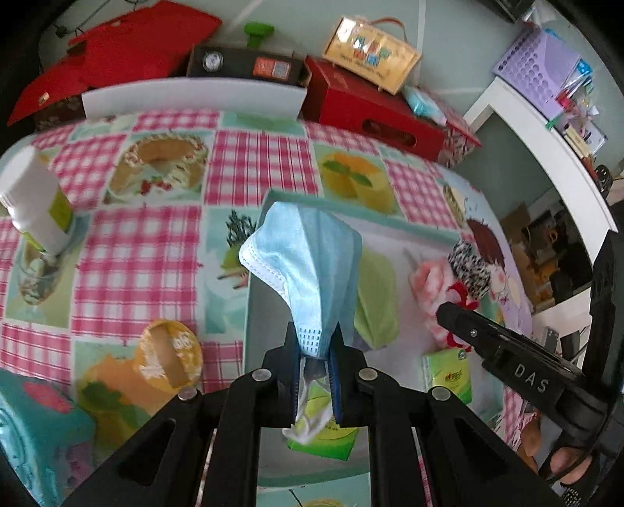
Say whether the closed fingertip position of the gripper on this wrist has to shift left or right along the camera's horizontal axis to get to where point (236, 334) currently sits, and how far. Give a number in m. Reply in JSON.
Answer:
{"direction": "left", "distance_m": 0.056}

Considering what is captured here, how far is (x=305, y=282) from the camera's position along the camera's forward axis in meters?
0.104

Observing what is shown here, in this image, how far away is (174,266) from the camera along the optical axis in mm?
174

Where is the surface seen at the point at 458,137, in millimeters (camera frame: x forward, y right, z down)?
(509, 419, -373)

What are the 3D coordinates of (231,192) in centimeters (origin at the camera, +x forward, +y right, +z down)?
(22.0, -7.9, -7.5)

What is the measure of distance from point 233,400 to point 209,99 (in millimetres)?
397

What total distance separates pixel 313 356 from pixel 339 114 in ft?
1.433

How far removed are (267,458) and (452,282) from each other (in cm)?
23.0

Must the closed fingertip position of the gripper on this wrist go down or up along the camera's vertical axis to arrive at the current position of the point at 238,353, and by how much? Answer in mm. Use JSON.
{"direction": "down", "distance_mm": 29}

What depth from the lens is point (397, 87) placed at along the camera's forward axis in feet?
1.306

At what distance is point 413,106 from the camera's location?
0.436 meters

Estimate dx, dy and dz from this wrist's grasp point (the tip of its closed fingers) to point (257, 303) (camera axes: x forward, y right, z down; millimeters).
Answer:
(51, -41, -8)

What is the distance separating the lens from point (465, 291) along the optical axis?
16.3 centimetres

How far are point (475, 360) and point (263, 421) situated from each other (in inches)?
11.36

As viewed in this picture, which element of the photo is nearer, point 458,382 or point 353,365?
point 353,365

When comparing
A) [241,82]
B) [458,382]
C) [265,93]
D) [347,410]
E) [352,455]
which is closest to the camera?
[347,410]

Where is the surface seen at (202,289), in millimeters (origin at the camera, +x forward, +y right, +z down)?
(175, -85, 17)

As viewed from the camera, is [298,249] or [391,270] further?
[391,270]

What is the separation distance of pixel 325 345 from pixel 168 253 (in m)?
0.155

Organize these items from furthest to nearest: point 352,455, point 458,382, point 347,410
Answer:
point 458,382, point 352,455, point 347,410

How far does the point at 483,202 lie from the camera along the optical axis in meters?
0.435

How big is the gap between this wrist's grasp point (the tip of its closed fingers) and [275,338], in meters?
0.055

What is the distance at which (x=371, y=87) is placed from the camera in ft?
1.381

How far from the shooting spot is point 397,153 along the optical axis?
371mm

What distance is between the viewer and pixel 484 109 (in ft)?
1.600

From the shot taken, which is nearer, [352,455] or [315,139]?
[352,455]
